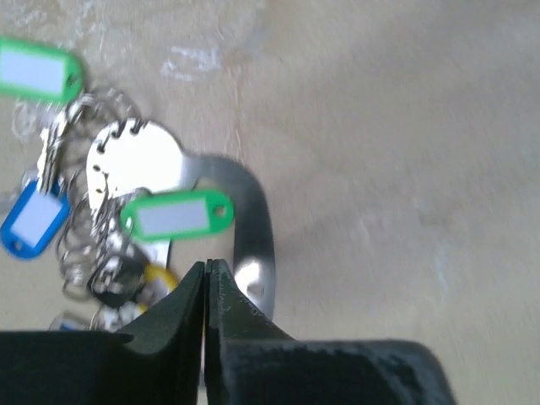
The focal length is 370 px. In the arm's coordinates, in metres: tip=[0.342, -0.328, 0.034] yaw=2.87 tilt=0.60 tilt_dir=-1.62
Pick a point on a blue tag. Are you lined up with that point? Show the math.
Blue tag: pixel (33, 221)
Where the gripper would land if lowered straight down: (218, 248)
Offset right in the image: about -0.087 m
Offset up in the image: about 0.009 m
Image right, in the arm's axes = (cos(yaw), sin(yaw)) = (cos(2.87), sin(2.87)) = (-0.963, 0.268)
Image up, in the arm's axes = (-sin(yaw), cos(yaw)) = (-0.268, -0.963)
Move = offset right * image right + offset up * image up = -0.087 * (-0.963, 0.268) + 0.009 * (-0.268, -0.963) = (0.081, -0.032) m
New position = tip + move = (0.342, -0.328) + (0.081, -0.032) = (0.423, -0.360) m
Length of the move = sqrt(0.081^2 + (-0.032)^2) = 0.087 m
Lined up (within 0.02 m)? 0.087 >= 0.02, so no
